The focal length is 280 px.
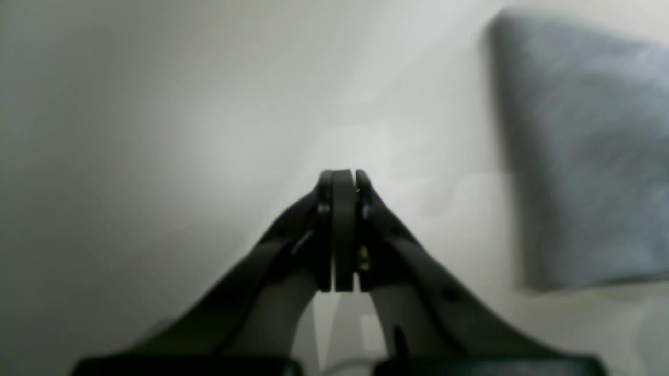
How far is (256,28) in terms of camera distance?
0.19m

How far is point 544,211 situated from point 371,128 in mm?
120

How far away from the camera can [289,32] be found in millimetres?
191

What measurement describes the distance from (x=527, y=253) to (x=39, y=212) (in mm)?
293

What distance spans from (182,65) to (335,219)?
0.536 ft

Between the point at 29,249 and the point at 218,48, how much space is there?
0.544 feet

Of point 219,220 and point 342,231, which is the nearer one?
point 342,231

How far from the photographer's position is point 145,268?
0.16 m

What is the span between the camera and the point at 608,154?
0.19 metres

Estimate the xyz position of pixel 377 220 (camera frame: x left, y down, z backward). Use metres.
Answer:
(-0.012, 0.009, -0.089)

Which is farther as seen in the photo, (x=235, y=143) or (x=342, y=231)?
(x=235, y=143)

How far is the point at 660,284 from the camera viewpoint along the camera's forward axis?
170 mm

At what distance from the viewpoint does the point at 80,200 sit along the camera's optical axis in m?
0.17

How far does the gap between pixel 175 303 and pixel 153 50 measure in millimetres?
161

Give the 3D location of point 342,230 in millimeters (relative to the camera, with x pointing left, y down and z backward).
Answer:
(-1, 13, -94)

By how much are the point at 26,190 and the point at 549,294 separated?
32.0 centimetres

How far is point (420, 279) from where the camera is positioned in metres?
0.07

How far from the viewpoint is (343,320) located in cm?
16.0

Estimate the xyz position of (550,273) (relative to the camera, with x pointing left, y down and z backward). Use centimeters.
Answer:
(-12.6, 5.0, -16.9)

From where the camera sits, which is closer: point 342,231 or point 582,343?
point 342,231

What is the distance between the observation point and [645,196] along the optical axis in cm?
18.3
